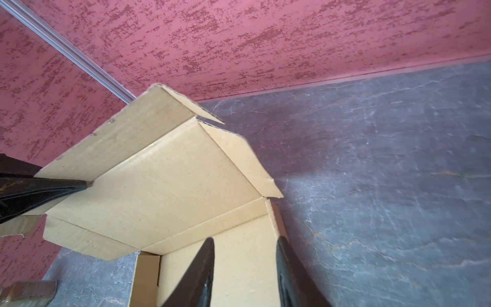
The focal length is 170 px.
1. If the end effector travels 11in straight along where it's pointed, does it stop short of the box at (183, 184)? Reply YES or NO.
NO
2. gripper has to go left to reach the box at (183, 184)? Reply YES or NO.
YES
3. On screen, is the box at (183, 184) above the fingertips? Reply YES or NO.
YES
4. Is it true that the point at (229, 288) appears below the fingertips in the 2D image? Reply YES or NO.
YES
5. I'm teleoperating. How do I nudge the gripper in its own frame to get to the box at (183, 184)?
left 2.9in, then down 2.1in, then forward 4.8in
